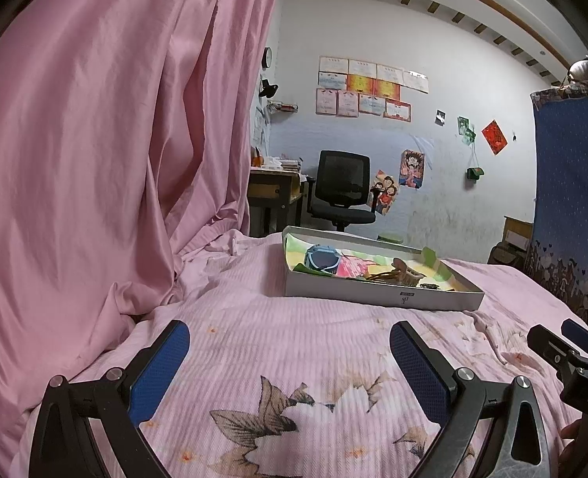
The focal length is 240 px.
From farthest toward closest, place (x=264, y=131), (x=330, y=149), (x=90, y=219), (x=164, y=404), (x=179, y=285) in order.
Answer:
(x=330, y=149) → (x=264, y=131) → (x=179, y=285) → (x=90, y=219) → (x=164, y=404)

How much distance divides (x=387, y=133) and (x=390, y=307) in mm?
2238

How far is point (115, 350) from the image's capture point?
234mm

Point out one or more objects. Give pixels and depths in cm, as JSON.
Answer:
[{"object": "bedspread", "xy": [317, 357], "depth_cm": 16.9}]

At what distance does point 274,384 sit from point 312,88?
8.133 ft

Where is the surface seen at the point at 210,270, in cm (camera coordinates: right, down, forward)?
(-23.5, 8.7, 64.8)

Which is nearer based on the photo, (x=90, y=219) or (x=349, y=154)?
(x=90, y=219)

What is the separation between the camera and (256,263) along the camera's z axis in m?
0.387

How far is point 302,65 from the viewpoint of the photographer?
78.42 inches

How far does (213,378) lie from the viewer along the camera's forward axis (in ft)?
0.462

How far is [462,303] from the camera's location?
1.015ft

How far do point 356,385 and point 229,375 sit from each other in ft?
0.297

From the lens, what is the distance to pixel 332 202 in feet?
6.909

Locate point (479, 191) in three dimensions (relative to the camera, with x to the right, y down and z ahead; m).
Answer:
(2.024, -0.557, 2.031)

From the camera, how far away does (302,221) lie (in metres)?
2.314

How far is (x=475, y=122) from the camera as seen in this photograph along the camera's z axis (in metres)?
1.874

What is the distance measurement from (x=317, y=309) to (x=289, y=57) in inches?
102.51

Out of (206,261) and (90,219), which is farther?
(206,261)
